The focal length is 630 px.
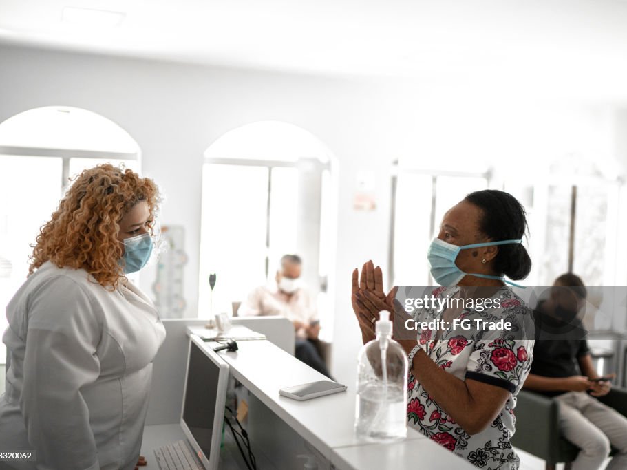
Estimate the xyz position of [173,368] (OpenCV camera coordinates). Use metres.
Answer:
(-0.56, 0.53, 2.52)

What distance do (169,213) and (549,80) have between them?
314cm

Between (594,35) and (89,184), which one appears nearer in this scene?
(89,184)

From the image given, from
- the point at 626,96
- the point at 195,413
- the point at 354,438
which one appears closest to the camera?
the point at 354,438

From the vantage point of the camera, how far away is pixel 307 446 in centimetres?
173

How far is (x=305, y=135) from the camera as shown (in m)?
5.14

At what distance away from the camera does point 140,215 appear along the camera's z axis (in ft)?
6.02

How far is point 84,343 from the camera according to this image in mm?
1593

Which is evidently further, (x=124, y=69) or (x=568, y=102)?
(x=568, y=102)

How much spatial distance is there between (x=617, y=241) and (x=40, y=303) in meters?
5.96

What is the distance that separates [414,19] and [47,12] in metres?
2.05

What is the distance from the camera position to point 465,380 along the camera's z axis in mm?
1362

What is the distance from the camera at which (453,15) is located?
11.1 ft

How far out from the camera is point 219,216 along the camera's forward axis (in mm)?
5850

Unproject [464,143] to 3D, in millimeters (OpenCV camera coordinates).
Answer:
(1337, -812, 5557)

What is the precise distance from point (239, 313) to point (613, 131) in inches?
157

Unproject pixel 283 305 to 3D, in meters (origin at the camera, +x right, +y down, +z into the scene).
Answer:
(-0.24, 0.57, 5.07)

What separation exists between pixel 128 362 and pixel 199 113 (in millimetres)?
3345

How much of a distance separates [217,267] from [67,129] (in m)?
1.77

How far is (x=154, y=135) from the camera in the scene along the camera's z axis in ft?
15.4

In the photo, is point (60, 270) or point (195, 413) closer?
point (60, 270)

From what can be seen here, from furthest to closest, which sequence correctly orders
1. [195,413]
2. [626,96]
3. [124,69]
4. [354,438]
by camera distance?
[626,96]
[124,69]
[195,413]
[354,438]

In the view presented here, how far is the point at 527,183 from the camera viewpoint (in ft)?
19.1
